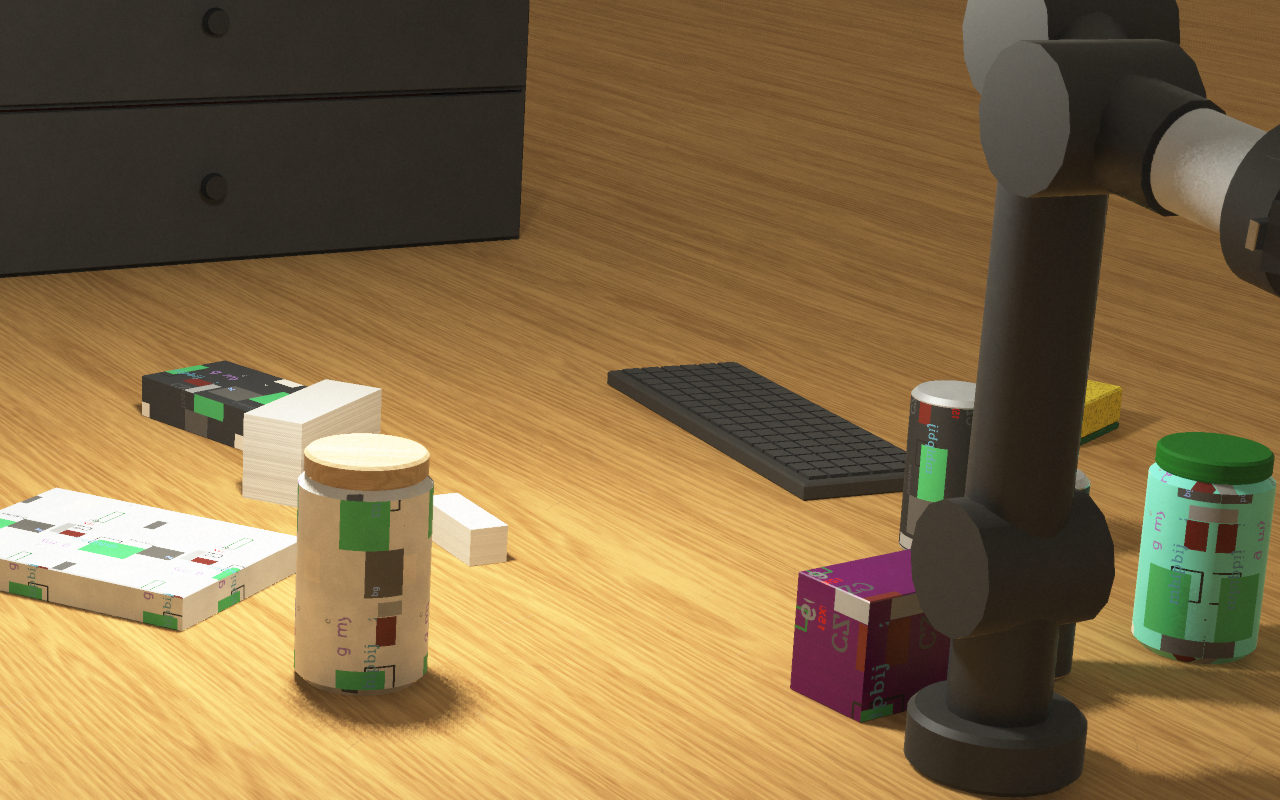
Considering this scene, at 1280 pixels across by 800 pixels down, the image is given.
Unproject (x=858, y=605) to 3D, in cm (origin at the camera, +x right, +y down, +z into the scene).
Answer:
(13.1, 12.3, 158.5)

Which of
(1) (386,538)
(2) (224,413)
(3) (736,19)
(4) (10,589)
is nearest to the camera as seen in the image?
(1) (386,538)

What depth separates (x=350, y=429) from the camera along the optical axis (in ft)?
6.571

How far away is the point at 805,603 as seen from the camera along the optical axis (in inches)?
63.93

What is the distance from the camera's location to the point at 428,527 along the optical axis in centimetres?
159.3

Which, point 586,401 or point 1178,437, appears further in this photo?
point 586,401

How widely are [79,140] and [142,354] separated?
1.163 ft

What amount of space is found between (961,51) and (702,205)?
1.726m

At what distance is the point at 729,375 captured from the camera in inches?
91.88

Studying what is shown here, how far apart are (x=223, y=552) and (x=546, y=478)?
35.7 centimetres

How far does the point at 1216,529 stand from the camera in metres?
1.702

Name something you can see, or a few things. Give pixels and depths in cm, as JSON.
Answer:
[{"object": "box", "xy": [135, 558], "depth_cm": 174.6}]

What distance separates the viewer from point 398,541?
1.571 meters

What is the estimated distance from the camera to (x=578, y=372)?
2.383m

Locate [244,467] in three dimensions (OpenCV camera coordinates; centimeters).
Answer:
(-29.4, 5.0, 196.0)

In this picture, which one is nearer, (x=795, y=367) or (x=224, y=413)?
(x=224, y=413)

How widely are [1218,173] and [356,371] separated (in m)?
1.206

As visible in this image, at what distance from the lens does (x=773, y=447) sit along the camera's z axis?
2.116m
